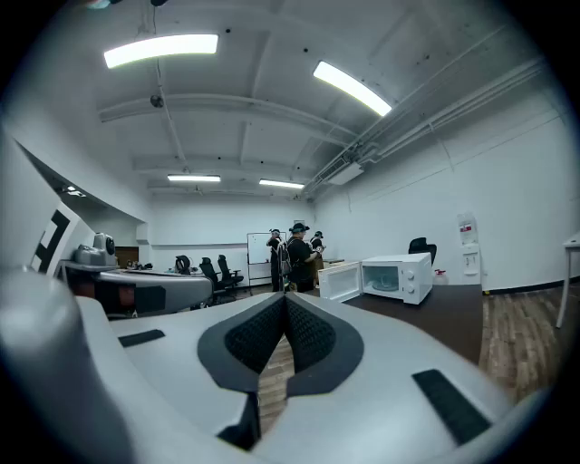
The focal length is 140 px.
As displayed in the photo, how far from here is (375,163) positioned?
279.6 cm

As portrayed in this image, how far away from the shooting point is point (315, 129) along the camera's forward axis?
91.86 inches

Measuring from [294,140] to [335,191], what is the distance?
2160mm

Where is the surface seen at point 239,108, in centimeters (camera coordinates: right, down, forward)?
(-81.2, -201.4, 174.9)

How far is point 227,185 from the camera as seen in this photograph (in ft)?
12.642

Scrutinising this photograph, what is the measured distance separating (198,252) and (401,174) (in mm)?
5592

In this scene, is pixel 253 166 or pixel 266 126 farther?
pixel 253 166

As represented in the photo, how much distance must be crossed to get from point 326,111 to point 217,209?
3936mm

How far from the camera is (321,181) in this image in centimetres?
393.6

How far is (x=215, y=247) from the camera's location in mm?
3889

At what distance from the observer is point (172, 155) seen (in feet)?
7.697

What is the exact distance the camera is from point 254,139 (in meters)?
2.564

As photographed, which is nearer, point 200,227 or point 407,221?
point 407,221

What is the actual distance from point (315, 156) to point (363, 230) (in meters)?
2.287

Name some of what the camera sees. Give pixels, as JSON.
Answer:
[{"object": "microwave", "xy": [397, 277]}]

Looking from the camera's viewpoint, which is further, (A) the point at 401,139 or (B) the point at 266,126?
(B) the point at 266,126

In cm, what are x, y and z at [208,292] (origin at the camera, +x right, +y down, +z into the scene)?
(-8.2, 6.4, 12.1)

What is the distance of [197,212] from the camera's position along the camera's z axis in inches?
149.70
